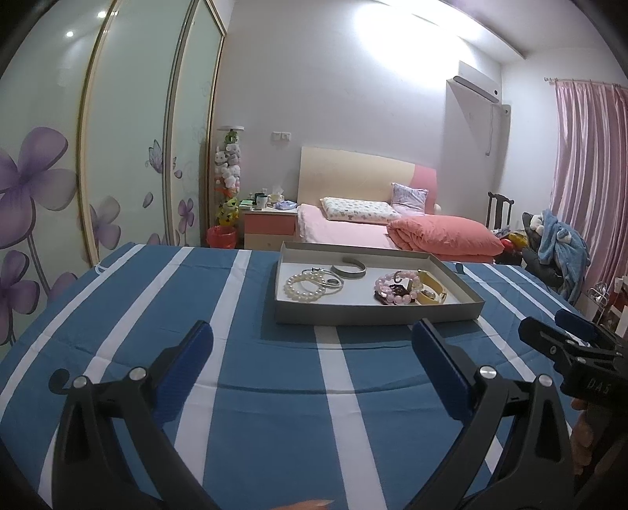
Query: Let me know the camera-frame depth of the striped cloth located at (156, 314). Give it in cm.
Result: About 26.6 centimetres.
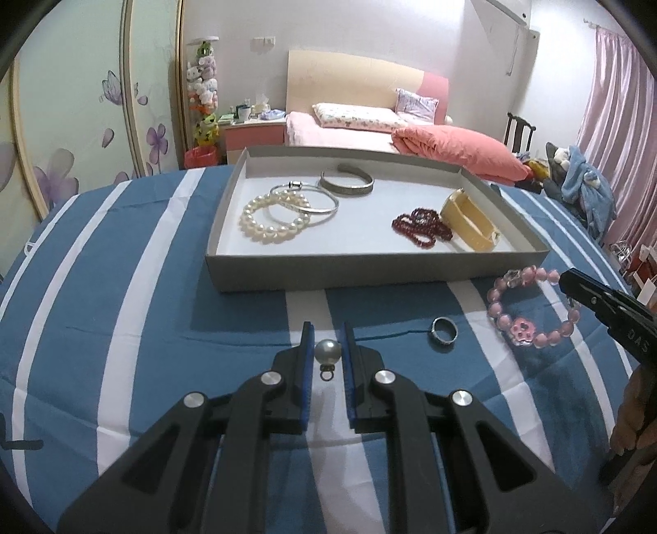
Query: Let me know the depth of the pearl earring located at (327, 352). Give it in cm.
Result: About 11.2 centimetres.
